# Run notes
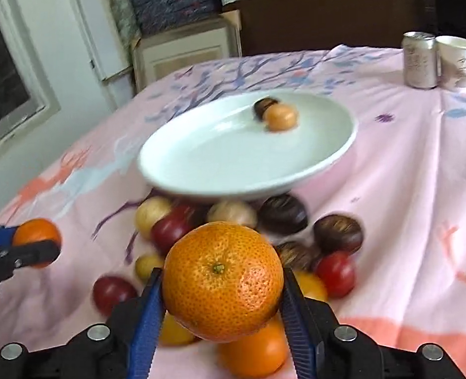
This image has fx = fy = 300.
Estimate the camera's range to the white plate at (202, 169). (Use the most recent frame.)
Around 35.2 cm
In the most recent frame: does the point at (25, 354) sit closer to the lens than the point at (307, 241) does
Yes
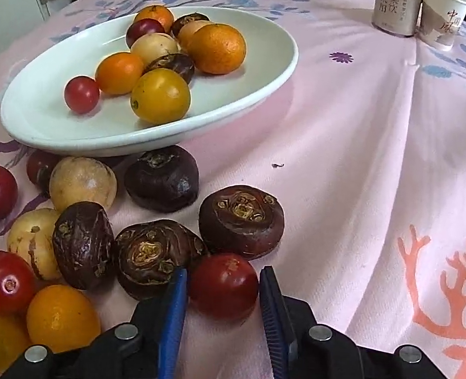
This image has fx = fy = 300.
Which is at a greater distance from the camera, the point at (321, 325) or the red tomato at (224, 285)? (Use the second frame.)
The red tomato at (224, 285)
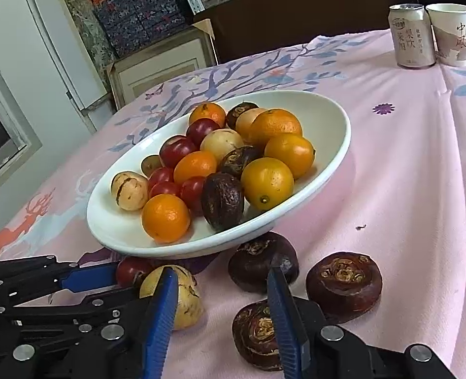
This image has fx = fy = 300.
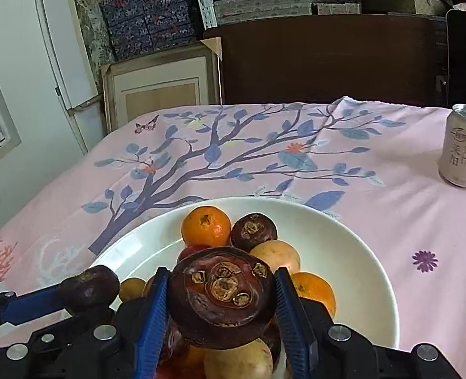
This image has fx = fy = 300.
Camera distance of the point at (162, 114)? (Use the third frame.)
Around 55.5 cm
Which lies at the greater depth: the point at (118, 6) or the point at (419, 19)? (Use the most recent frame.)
The point at (118, 6)
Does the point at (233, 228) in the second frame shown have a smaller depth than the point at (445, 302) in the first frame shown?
Yes
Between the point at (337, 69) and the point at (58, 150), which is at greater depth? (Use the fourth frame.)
The point at (58, 150)
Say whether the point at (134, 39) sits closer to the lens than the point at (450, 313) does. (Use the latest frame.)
No
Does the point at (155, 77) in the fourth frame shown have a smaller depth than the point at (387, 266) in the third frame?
No
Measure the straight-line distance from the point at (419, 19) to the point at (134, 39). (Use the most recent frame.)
Around 127.8 cm
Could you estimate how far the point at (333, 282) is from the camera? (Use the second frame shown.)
Around 12.7 cm
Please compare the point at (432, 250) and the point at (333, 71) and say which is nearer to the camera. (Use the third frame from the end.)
The point at (432, 250)
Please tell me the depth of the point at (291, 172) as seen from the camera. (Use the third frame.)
Around 20.6 cm
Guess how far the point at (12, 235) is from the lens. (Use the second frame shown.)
Around 12.7 cm
